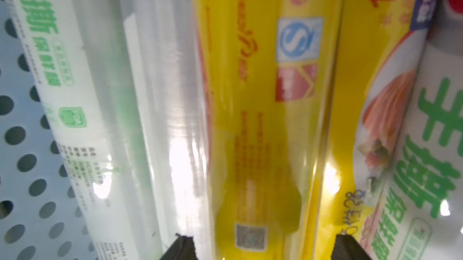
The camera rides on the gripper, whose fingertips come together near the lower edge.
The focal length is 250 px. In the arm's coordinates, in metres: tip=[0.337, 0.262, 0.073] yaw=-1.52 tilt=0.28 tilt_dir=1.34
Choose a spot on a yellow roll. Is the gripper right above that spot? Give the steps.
Yellow roll: pixel (257, 126)
Spot straight below the gripper: (268, 257)
Error right in the image: about -0.003 m
Error up in the image: about 0.054 m
Image right, in the arm's axes = (cos(yaw), sin(yaw)) = (cos(-1.52), sin(-1.52)) = (0.051, -0.999)
Image up, in the arm's axes = (-sin(yaw), cos(yaw)) = (0.999, 0.051)
Move = error right * image right + error up * image up = -0.003 * (0.051, -0.999) + 0.054 * (0.999, 0.051) = (0.054, 0.006) m
Target = tip + move = (0.337, 0.262) + (0.054, 0.006) = (0.391, 0.268) m
Length of the move = sqrt(0.054^2 + 0.006^2) = 0.054 m
Lined up (within 0.02 m)? 0.054 >= 0.02, so no
